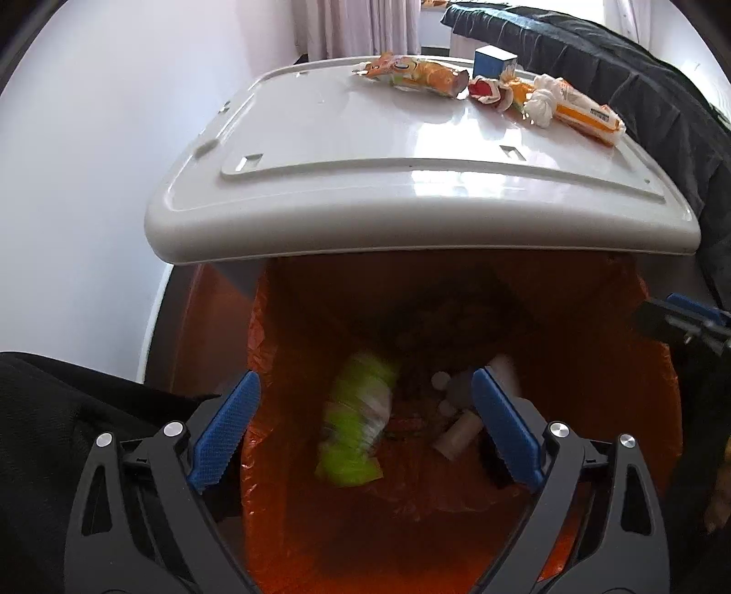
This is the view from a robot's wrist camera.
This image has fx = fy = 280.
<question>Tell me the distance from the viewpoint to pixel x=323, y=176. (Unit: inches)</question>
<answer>7.4 in.</answer>
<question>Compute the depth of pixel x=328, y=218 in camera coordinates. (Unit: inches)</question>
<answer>6.3 in.</answer>
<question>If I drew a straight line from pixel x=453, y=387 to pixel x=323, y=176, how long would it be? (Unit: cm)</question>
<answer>35.9 cm.</answer>
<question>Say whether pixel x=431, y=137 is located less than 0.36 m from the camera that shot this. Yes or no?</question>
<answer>Yes.</answer>
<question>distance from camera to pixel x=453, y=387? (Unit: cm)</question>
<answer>41.1 cm.</answer>
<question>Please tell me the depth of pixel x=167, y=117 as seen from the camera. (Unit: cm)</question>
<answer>42.7 cm.</answer>
